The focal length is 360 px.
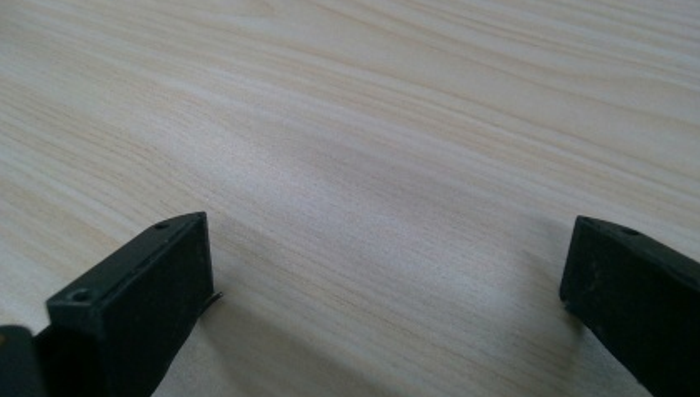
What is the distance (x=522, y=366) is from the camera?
3.50 inches

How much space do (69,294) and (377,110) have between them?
0.099m

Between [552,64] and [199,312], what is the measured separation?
0.479 feet

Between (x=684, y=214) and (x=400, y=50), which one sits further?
(x=400, y=50)

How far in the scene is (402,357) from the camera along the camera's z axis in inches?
3.53

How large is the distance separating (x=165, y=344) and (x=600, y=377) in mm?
99

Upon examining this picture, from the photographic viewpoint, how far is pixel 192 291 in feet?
0.248

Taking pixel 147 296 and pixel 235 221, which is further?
pixel 235 221

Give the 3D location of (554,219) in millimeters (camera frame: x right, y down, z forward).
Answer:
(60, 6, 107)

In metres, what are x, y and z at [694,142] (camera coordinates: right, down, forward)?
(0.114, -0.019, 0.120)

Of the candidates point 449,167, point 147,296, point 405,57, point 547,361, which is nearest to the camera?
point 147,296

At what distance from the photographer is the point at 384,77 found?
0.132m

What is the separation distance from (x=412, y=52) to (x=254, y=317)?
10.9 cm

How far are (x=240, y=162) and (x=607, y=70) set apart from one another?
0.450 ft

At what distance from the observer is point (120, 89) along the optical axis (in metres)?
0.130

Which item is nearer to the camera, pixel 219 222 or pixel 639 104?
pixel 219 222

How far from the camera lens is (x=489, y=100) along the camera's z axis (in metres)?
0.127

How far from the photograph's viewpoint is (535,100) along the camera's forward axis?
128 mm

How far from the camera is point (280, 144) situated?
11.9cm

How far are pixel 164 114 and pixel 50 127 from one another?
3.8cm

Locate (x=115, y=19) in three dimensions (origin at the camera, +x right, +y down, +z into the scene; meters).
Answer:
(-0.096, -0.073, 0.147)

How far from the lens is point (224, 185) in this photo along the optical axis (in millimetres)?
111

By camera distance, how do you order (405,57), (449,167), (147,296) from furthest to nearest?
(405,57), (449,167), (147,296)
